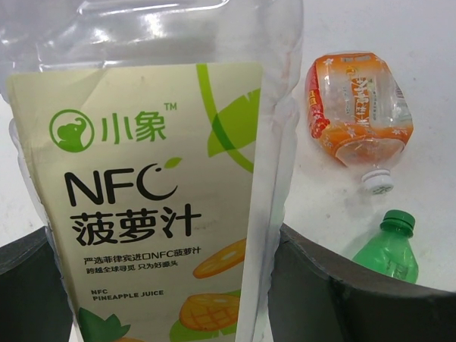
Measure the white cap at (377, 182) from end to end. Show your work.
Real size ≈ 2.9 cm
Edge pixels: (373, 170), (381, 193)
Size in pixels = √((381 − 373)² + (193 − 170)²) = 24 px
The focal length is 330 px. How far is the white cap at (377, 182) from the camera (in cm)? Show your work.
Distance = focal length × real size / size in pixels = 330 × 2.9 / 24 = 39.9 cm
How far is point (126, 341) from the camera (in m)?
0.106
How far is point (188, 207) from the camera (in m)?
0.081
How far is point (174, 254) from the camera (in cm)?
8.9
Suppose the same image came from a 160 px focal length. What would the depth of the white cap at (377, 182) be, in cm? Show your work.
Distance = focal length × real size / size in pixels = 160 × 2.9 / 24 = 19.3 cm
